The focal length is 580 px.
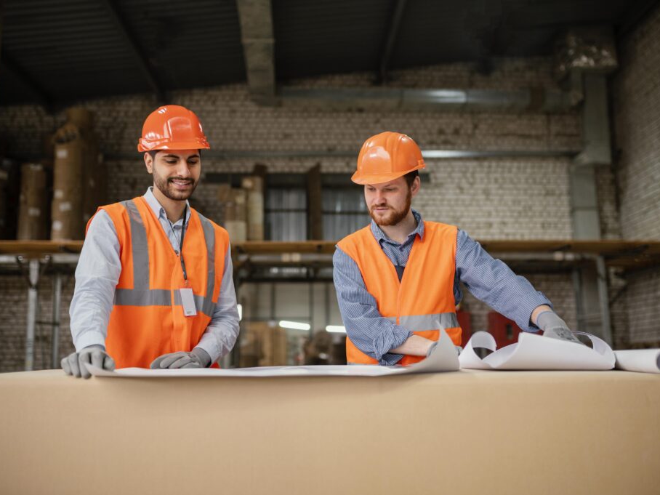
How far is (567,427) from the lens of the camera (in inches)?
41.9

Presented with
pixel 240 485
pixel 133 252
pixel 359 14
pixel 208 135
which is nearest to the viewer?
pixel 240 485

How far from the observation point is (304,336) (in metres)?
11.9

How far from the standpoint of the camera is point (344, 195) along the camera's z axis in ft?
41.1

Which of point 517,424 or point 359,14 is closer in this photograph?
point 517,424

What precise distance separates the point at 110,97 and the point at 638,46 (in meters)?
10.9

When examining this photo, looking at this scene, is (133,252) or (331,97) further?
(331,97)

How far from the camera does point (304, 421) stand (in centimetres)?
108

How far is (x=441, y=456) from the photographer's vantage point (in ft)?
3.51

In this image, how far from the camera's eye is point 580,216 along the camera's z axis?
40.9 feet

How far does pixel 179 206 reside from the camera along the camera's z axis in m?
2.47

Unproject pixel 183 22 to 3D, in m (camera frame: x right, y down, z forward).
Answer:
(-2.39, -3.67, 9.53)

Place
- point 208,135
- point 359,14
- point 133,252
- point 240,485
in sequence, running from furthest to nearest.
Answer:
point 208,135, point 359,14, point 133,252, point 240,485

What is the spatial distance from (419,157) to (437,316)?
0.72 meters

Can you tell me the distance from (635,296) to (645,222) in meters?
1.60

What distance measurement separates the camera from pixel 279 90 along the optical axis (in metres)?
11.9

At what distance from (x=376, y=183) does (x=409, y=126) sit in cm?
1053

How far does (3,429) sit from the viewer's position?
1110mm

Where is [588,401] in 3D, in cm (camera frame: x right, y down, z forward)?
(47, 28, 107)

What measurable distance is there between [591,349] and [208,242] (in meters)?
1.67

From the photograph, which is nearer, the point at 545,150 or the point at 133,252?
the point at 133,252

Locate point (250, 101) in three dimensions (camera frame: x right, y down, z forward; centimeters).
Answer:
(-172, -316, 1262)

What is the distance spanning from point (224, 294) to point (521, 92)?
431 inches
